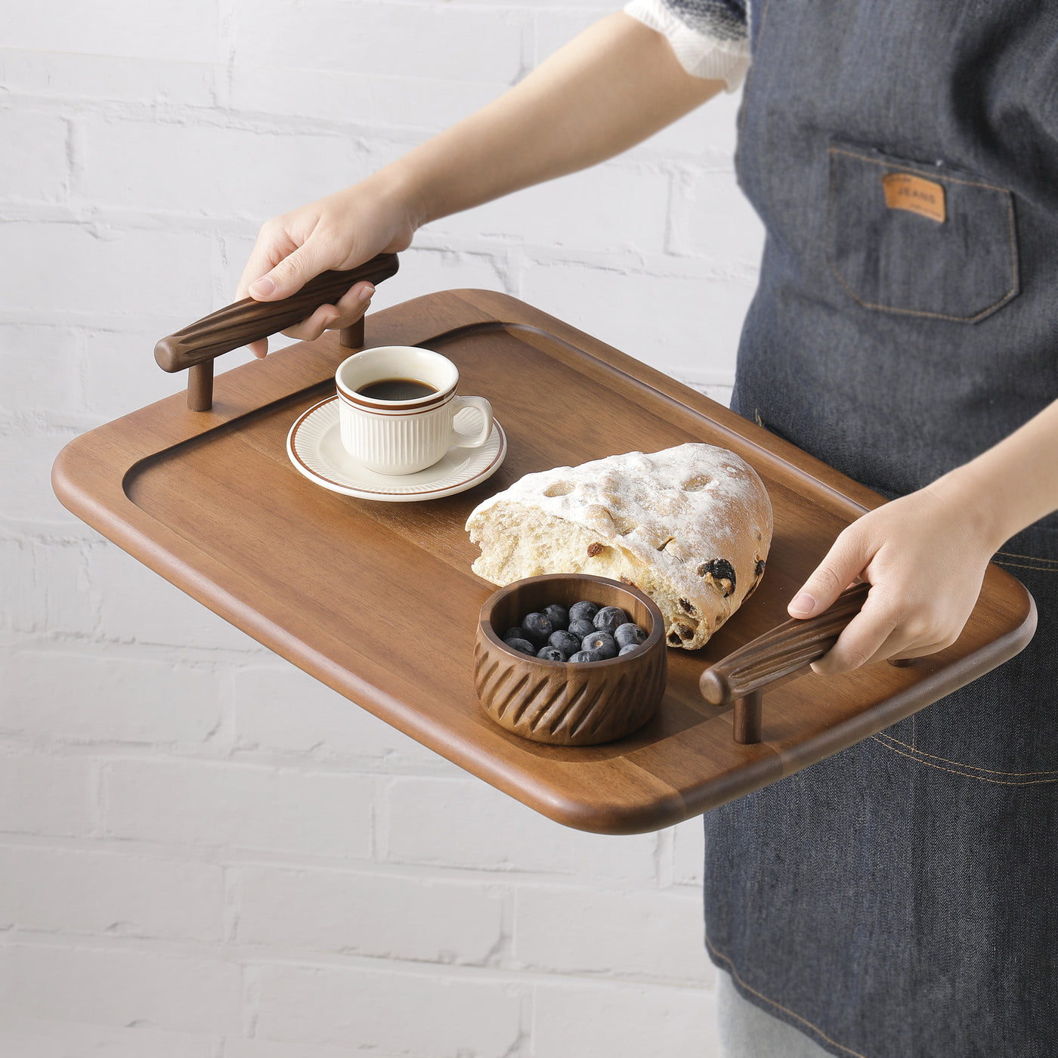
**I'd like to know the width of the wooden bowl at [567, 684]. Roughly is fine. Tell me briefly.**
The wooden bowl at [567, 684]: about 0.1 m.

**Camera-to-white saucer at [388, 488] range? Roughly is fine. Tell me briefly.**
Close to 1.4 m.

**Exceeds 0.1 m in width: the ceramic coffee cup at [403, 409]? Yes or no?**
no

**Check which is bigger: the white saucer at [388, 488] or the powdered sugar bread loaf at [638, 530]. Tell me briefly.**
Looks like the powdered sugar bread loaf.

**What's the depth to the powdered sugar bread loaf at [638, 530]? Roughly is fine. Answer in a sentence.**
That's 1.3 m.

